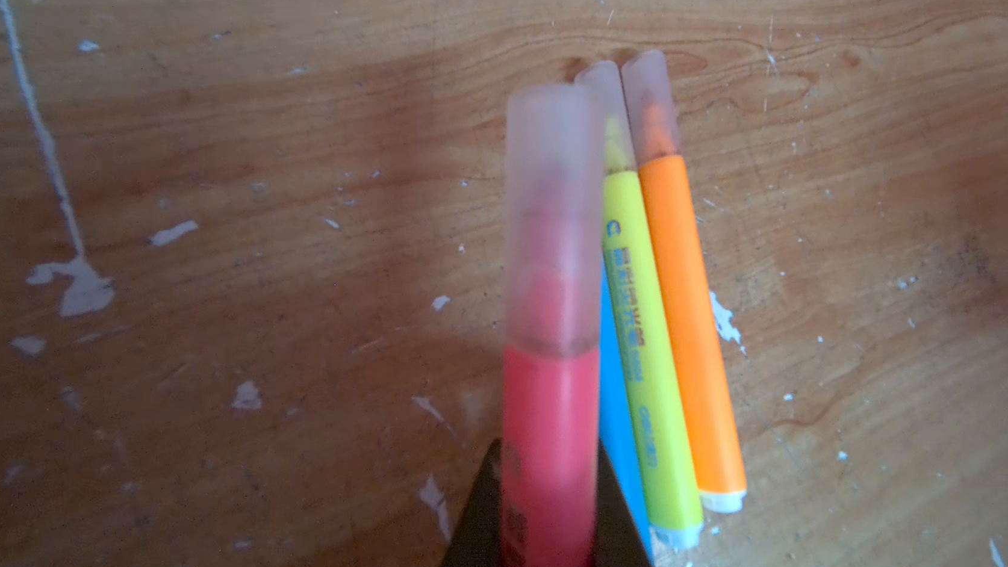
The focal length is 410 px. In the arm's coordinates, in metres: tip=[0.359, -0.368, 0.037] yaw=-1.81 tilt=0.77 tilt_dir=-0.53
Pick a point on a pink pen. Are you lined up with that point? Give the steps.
Pink pen: at (532, 560)
Going straight down, the gripper lands at: (511, 442)
Gap right in the picture ≈ -0.010 m, after correcting for the viewing angle (in raw pixels, the point is right of the landing spot)
Gap up in the picture ≈ -0.004 m
Picture right, in the arm's axes = (cos(yaw), sin(yaw)) = (cos(-1.81), sin(-1.81)) = (-0.237, -0.972)
Picture up, in the arm's axes = (-sin(yaw), cos(yaw)) = (0.972, -0.237)
Move = gap right · picture right + gap up · picture up = -0.010 · (-0.237, -0.972) + (-0.004) · (0.972, -0.237) = (-0.002, 0.011) m
Goal = tip + move = (0.359, -0.368) + (-0.002, 0.011) = (0.357, -0.357) m
Distance to move = √((-0.002)² + 0.011²) = 0.011 m
Lined up (within 0.02 m)? 0.011 < 0.02, so yes
